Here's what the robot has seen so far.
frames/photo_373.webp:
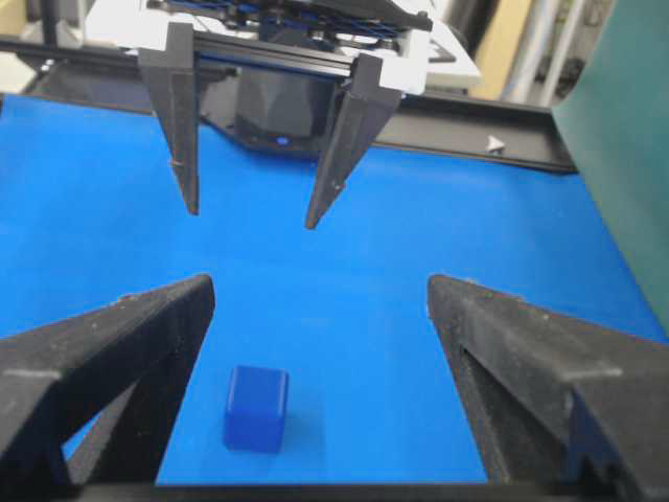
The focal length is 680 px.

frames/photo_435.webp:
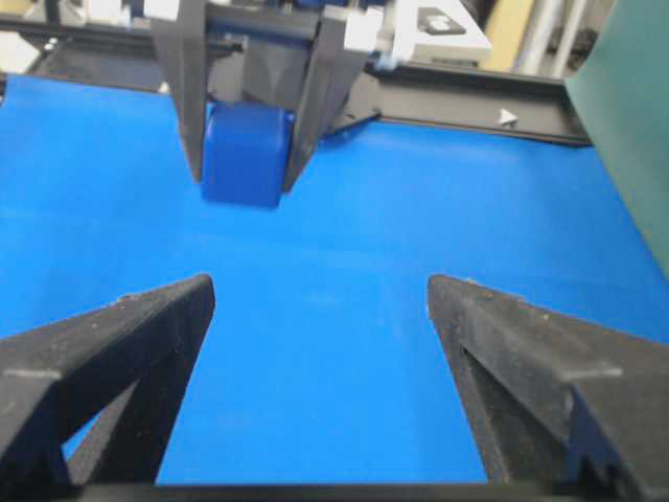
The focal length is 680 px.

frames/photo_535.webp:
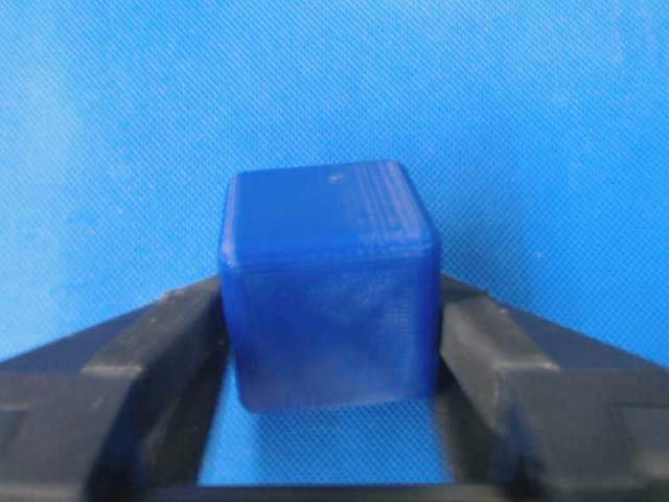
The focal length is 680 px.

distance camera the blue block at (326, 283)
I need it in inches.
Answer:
~4.5 in
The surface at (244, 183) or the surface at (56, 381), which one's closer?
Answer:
The surface at (56, 381)
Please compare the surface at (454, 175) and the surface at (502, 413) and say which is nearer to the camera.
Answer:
The surface at (502, 413)
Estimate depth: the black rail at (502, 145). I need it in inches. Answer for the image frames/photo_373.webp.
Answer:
~31.8 in
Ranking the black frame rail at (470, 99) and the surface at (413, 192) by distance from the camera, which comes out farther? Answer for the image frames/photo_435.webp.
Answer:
The black frame rail at (470, 99)
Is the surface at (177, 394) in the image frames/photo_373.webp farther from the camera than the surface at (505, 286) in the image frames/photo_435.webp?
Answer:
Nope
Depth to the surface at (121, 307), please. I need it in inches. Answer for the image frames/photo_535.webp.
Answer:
~6.6 in
